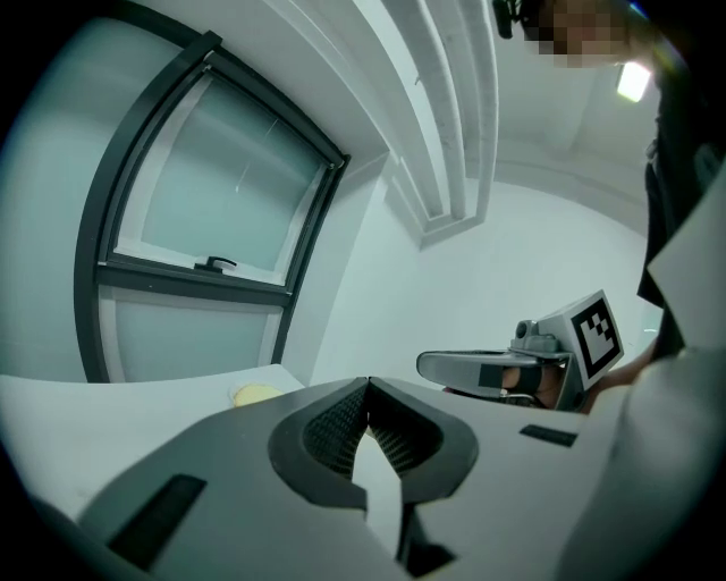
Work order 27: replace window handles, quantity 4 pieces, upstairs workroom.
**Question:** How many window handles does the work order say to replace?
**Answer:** 4 pieces

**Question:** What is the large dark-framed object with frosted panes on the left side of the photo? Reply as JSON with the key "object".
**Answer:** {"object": "window"}

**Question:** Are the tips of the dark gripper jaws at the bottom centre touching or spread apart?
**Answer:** The tips of the jaws are touching.

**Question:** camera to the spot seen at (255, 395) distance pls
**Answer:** 33.6 cm.

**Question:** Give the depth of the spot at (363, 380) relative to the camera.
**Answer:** 10.1 cm.

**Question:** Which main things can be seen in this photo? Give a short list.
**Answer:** window, gripper jaws, ceiling pipes, a person, handheld device with a marker, white table, light

